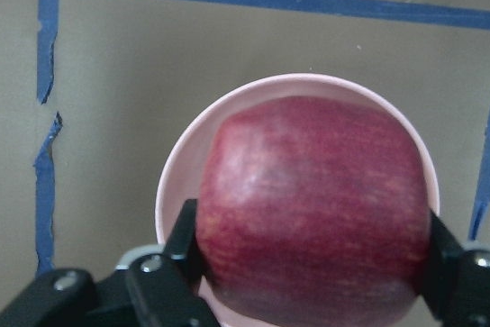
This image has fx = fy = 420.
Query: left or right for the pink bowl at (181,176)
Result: Left, judging by the image.
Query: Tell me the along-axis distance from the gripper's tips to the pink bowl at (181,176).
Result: I'd say 1.8 cm.
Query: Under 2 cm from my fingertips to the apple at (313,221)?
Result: nope
